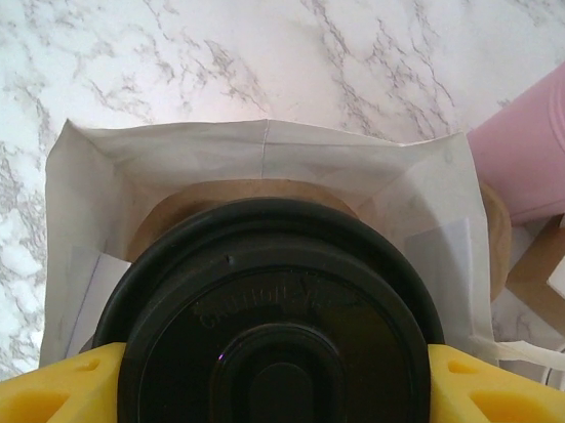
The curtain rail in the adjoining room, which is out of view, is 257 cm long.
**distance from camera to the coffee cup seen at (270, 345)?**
8.4 centimetres

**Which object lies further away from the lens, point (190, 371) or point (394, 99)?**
point (394, 99)

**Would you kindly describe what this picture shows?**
Yellow gripper fingers are positioned on either side of a round black lid above an open white paper bag on a marble-patterned surface, with a pink object partly visible at the right.

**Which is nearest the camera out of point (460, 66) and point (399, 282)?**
point (399, 282)

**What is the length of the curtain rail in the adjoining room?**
The curtain rail is 257 cm long.

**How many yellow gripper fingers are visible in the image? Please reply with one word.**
Two

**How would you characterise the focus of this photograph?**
Slightly soft

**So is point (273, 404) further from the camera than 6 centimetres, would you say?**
yes

